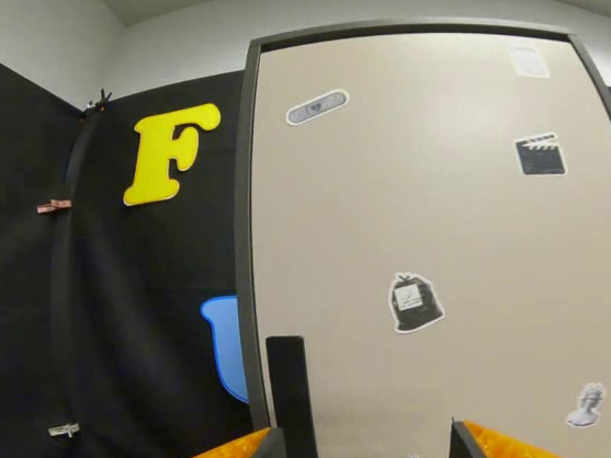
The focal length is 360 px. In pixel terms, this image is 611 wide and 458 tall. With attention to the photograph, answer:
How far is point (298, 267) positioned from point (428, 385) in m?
0.15

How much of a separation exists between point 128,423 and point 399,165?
940 mm

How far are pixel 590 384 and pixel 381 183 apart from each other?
26.6 centimetres

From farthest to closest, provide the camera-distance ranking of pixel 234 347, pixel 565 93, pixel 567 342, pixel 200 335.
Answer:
pixel 200 335 > pixel 234 347 > pixel 565 93 > pixel 567 342

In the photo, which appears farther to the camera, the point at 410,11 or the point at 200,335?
the point at 410,11

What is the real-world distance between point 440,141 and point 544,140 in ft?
0.31

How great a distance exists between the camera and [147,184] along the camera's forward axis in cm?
87.5

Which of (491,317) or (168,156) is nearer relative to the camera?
(491,317)

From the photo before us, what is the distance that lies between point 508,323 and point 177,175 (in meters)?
0.86

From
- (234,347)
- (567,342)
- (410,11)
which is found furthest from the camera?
(410,11)

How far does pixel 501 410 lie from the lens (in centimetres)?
20.9

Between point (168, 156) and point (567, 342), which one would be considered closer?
point (567, 342)

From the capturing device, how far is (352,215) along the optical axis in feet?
0.91

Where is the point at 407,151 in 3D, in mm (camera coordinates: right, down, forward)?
(83, -75, 278)

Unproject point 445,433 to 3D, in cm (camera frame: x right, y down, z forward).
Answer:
(10.8, 18.5, 21.7)

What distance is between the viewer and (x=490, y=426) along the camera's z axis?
208 millimetres

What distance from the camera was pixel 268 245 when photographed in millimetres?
292

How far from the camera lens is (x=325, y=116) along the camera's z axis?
30.7 cm

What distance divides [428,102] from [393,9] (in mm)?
1251

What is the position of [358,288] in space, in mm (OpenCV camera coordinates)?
(40, 52, 264)

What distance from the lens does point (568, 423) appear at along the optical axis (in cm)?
18.5

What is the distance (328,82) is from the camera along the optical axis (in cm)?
31.6

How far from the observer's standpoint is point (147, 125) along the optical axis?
92.2cm
